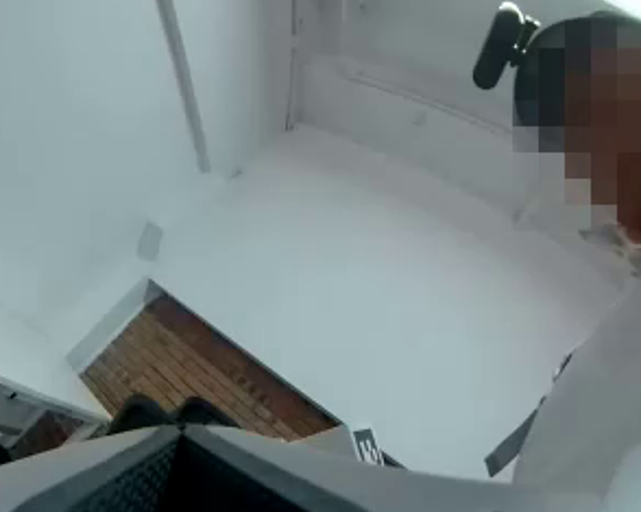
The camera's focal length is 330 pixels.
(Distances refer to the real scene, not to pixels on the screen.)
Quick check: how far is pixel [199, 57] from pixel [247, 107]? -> 0.54 meters
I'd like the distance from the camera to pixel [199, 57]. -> 1.36 meters
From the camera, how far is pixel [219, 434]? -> 0.09 meters
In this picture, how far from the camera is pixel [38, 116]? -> 0.82 meters
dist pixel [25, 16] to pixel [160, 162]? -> 0.94 meters
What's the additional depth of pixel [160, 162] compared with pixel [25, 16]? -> 0.88 meters
